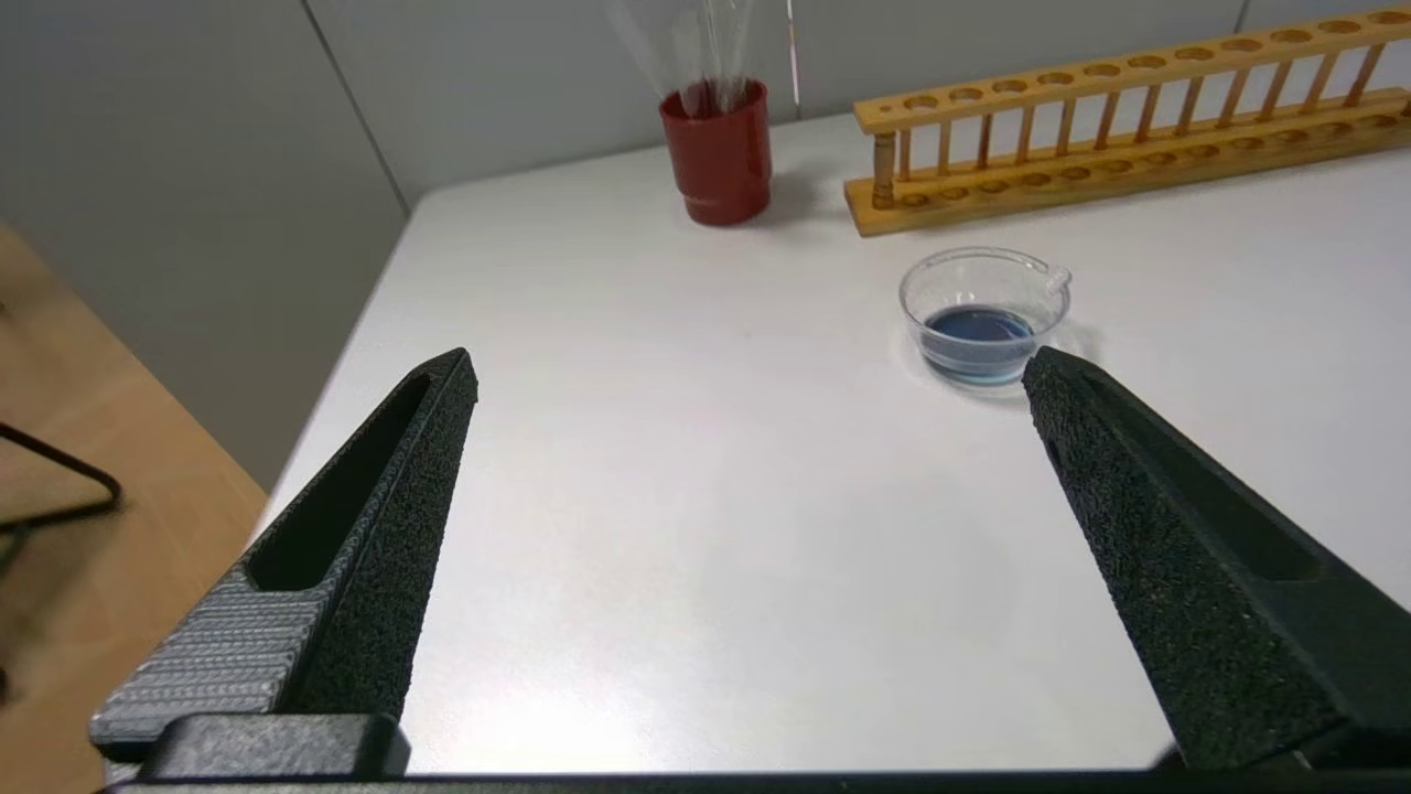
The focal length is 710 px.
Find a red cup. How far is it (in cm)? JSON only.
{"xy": [718, 145], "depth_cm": 51.1}
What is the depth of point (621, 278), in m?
0.524
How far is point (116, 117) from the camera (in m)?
0.659
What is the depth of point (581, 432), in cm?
41.9
